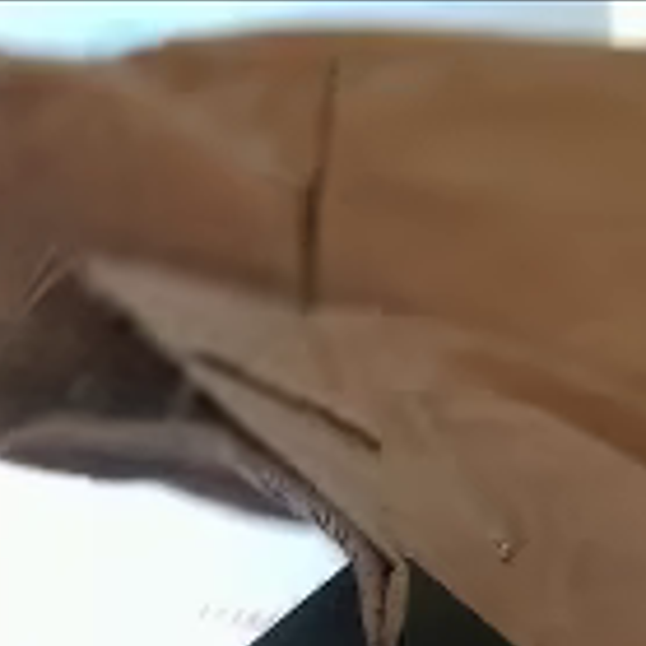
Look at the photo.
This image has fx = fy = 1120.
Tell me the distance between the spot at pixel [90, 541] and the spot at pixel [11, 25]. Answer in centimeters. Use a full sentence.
The distance of the spot at pixel [90, 541] from the spot at pixel [11, 25] is about 14.2 cm.
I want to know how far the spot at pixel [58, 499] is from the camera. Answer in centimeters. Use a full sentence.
The distance between the lens and the spot at pixel [58, 499] is 28.0 cm.
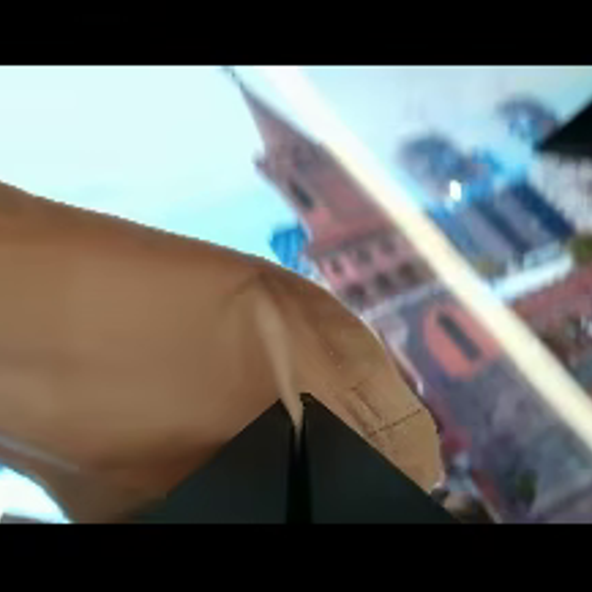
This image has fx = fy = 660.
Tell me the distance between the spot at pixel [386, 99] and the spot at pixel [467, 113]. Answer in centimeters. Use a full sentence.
The distance of the spot at pixel [386, 99] from the spot at pixel [467, 113] is about 9.3 cm.
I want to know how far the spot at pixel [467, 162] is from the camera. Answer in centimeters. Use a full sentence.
The distance between the lens and the spot at pixel [467, 162] is 67.9 cm.
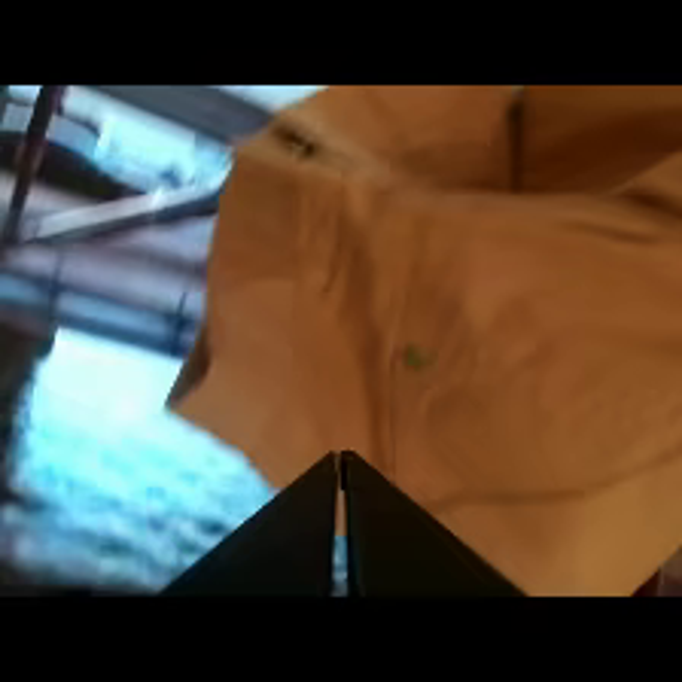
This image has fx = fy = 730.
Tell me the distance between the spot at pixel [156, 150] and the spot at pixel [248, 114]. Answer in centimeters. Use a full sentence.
The distance of the spot at pixel [156, 150] from the spot at pixel [248, 114] is about 4.5 cm.
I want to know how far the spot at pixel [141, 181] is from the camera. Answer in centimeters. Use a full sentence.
The distance between the lens and the spot at pixel [141, 181] is 28.7 cm.
